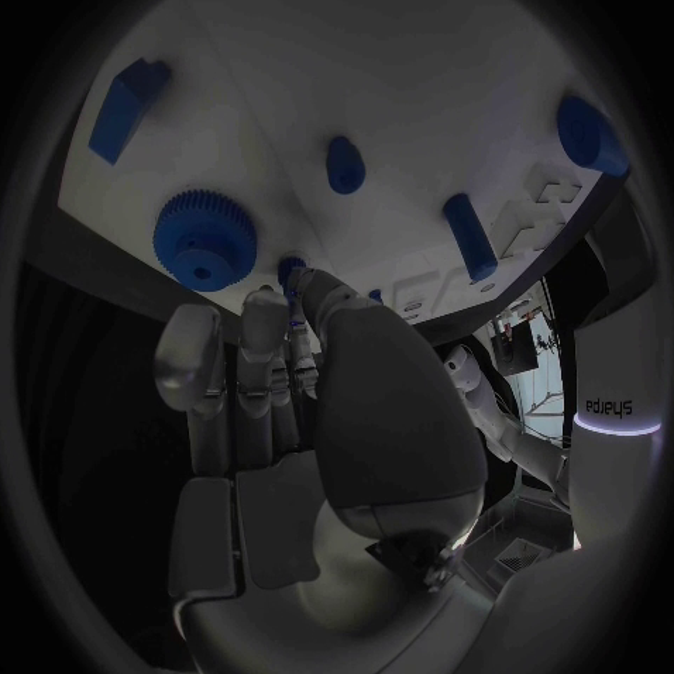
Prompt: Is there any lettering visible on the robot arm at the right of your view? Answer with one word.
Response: Yes

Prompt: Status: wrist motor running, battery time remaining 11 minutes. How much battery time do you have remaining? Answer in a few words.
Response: 11 minutes

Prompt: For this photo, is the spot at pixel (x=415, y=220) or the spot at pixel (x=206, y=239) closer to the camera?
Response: The spot at pixel (x=206, y=239).

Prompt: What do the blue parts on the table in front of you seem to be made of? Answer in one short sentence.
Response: They seem to be made of plastic.

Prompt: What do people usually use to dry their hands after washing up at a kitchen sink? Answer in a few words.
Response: A towel

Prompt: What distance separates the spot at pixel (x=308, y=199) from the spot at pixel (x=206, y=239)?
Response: 52 millimeters.

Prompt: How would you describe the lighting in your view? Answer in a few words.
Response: Dim, with dark edges.

